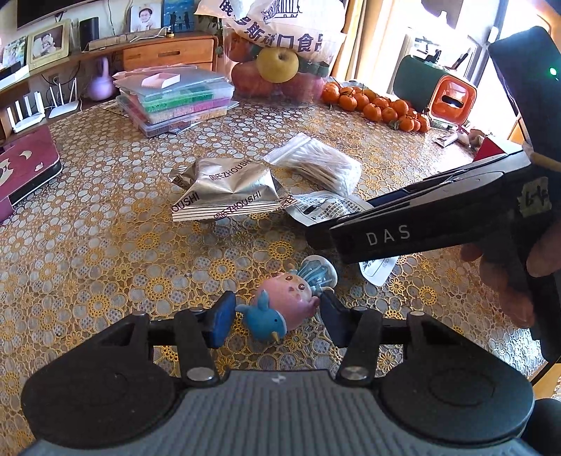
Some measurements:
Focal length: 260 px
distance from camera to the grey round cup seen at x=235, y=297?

no grey round cup in view

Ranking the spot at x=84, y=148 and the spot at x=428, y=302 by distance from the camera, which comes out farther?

the spot at x=84, y=148

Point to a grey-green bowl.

grey-green bowl not visible

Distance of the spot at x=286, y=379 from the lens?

5.8 cm

